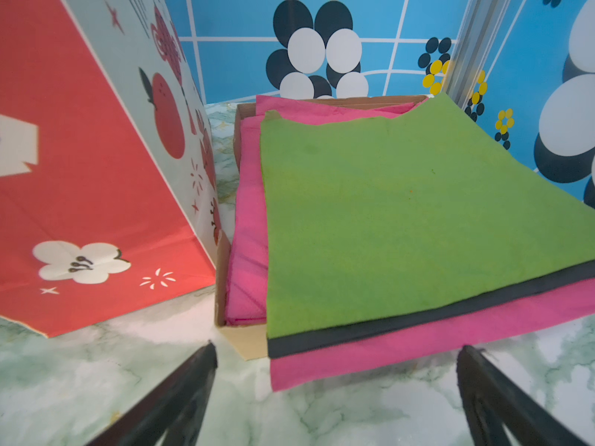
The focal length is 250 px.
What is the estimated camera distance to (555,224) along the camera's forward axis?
0.12 meters

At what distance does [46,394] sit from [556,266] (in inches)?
11.41

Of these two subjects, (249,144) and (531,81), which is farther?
(531,81)

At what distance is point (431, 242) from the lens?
0.13 metres

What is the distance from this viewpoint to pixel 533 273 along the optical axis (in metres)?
0.11

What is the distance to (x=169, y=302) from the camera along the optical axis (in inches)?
7.83

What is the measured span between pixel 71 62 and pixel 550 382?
0.28 meters

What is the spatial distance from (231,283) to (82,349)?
115mm

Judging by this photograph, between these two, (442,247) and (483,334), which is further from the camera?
(442,247)

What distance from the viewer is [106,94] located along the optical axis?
4.02 inches

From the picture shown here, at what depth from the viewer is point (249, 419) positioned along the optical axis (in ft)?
0.49

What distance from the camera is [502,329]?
10.3 centimetres

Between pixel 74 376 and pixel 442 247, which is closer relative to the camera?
pixel 442 247

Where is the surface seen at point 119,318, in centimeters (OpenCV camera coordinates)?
(-12.0, 6.1, 19.5)

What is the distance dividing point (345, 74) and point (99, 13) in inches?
14.06

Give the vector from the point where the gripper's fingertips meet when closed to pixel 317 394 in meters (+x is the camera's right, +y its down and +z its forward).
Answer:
(-0.001, 0.048, 0.057)

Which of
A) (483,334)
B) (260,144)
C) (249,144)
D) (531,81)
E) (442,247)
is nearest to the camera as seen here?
(483,334)

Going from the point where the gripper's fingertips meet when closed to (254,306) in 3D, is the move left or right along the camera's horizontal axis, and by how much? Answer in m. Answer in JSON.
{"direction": "left", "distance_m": 0.035}

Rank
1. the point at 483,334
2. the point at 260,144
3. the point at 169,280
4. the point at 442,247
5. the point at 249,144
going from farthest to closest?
the point at 249,144
the point at 260,144
the point at 169,280
the point at 442,247
the point at 483,334

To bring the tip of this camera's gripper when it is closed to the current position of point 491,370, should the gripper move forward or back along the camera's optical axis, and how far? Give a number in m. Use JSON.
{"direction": "back", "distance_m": 0.028}

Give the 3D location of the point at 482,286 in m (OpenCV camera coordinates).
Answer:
(0.090, 0.029, 0.110)

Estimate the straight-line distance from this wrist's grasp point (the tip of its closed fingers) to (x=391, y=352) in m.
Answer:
0.03

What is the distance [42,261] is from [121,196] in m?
0.05

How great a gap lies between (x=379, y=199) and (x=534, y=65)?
316mm

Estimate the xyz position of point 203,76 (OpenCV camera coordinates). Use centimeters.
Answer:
(-13.5, -20.5, 39.1)

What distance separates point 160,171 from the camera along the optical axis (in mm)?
128

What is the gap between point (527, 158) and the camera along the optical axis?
28.9 cm
